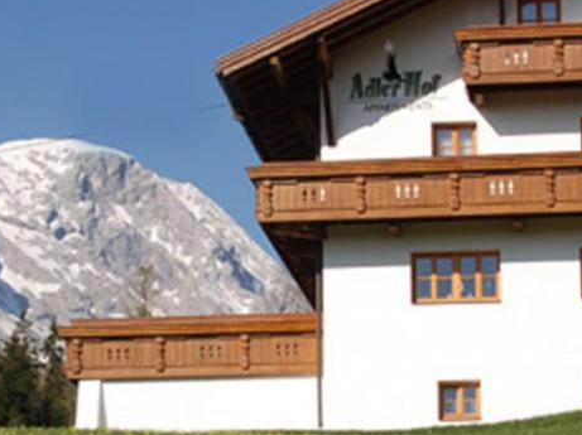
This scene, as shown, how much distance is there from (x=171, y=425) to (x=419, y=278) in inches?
252

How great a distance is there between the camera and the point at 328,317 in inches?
1507

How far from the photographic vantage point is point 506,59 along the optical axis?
3870cm

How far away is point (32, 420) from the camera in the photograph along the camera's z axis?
8042cm

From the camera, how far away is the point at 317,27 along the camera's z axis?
3916 cm

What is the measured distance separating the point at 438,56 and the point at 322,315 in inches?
268

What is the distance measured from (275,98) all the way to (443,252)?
6.30 metres

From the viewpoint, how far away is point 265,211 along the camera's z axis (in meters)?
37.9

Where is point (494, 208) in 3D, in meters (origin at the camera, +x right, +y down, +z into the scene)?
(4.38, -0.19, 37.28)

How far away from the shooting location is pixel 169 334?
38719 millimetres

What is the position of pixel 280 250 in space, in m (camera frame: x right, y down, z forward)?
(-0.25, 0.81, 42.96)

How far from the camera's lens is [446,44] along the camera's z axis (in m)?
40.2

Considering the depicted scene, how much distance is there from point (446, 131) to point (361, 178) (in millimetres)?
3147

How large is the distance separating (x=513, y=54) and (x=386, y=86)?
3.21 meters

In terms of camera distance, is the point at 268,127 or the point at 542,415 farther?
the point at 268,127

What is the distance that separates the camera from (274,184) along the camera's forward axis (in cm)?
3811

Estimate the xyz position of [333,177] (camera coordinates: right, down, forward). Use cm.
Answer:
(94, -88, 3796)

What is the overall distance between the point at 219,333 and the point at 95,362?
9.45 ft

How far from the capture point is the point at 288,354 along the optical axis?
126ft
